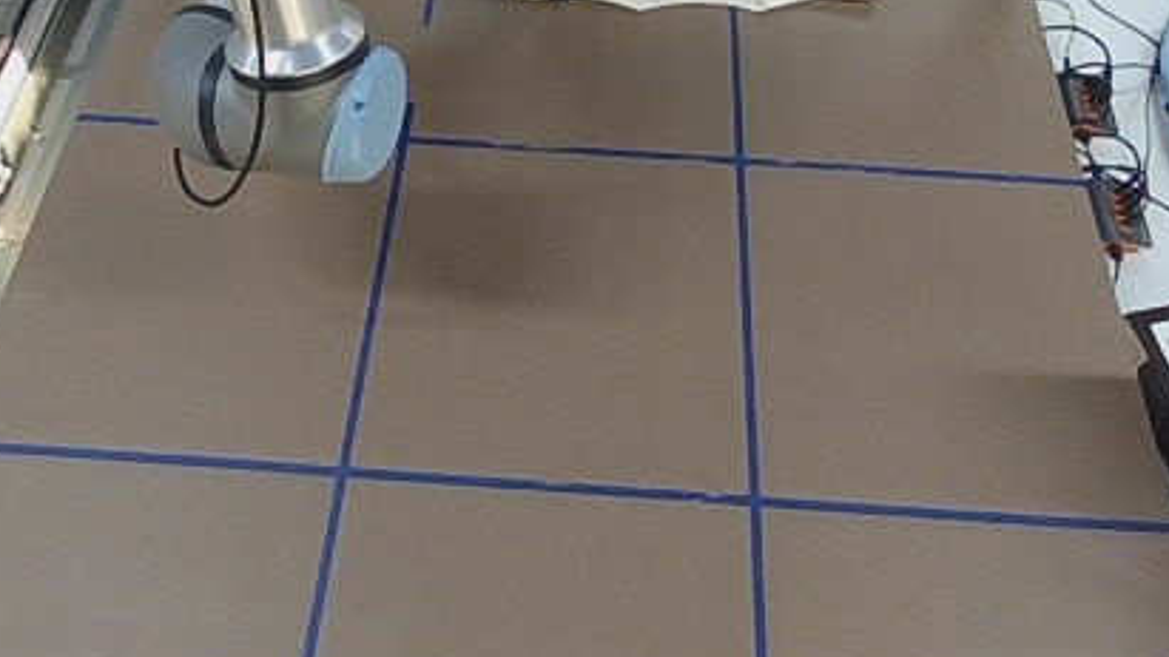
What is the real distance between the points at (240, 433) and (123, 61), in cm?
53.5
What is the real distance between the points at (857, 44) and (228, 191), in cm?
79.9
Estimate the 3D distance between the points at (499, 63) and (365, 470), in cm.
53.3
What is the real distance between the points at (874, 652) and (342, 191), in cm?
71.8
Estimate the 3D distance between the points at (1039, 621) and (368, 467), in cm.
63.2
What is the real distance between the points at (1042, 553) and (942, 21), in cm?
67.7
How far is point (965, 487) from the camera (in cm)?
101.3
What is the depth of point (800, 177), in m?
1.221
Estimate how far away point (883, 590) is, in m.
0.957
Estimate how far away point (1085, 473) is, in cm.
102.3
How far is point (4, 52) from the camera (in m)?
2.253
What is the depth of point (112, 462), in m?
1.024
